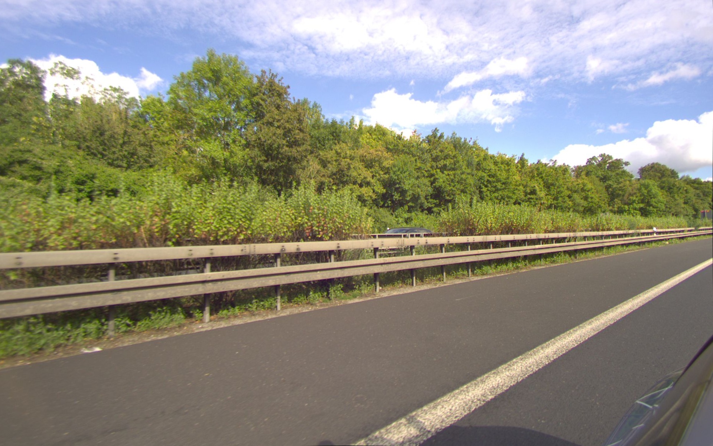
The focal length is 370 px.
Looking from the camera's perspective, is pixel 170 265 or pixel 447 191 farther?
pixel 447 191

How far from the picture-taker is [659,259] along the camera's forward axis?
49.2 ft

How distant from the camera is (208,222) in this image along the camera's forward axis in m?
6.43

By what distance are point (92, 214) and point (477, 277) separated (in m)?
9.11

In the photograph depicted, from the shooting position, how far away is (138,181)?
22982 mm

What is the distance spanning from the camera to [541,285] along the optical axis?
28.3 feet

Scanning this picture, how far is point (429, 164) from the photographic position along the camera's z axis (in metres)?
40.8

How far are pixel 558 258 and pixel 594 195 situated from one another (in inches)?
2416

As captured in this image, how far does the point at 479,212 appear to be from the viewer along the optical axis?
39.2ft

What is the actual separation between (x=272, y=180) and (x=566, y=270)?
2256 cm

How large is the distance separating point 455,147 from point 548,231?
2842 centimetres

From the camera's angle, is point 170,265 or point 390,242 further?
point 390,242

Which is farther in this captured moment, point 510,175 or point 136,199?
point 510,175

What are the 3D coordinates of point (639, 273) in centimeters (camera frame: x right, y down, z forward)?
(832, 153, 1067)

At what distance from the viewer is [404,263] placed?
8728 mm

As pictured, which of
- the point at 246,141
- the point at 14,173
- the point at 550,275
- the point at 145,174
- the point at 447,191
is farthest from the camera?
the point at 447,191

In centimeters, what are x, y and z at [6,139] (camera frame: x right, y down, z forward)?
(-2222, -488, 2374)

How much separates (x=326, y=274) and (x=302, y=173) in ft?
72.7

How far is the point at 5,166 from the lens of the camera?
21.0 meters

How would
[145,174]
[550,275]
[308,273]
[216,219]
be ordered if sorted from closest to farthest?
[216,219] < [308,273] < [550,275] < [145,174]

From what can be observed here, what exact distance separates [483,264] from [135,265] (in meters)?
9.82

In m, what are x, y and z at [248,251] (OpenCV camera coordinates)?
(-1.79, 0.55, 6.41)

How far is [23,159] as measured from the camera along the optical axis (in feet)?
63.3
